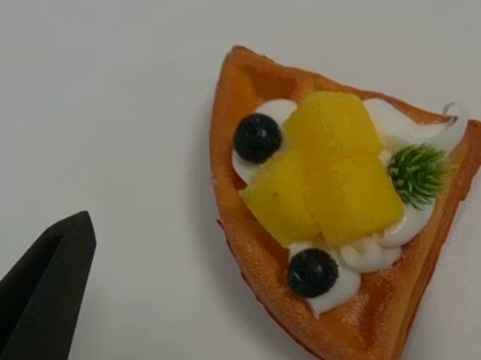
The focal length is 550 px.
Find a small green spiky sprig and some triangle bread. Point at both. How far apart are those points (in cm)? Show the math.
Small green spiky sprig: at (418, 174), depth ≈ 14.6 cm
Triangle bread: at (340, 212), depth ≈ 13.9 cm
Difference in the image plane ≈ 2.4 cm
Depth difference = 14.6 − 13.9 = 0.7 cm
Distance = √(difference in the image plane² + depth difference²) = √(2.4² + 0.7²) = 2.5 cm
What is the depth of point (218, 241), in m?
0.194
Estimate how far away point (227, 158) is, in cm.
16.4
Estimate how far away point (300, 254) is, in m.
0.149
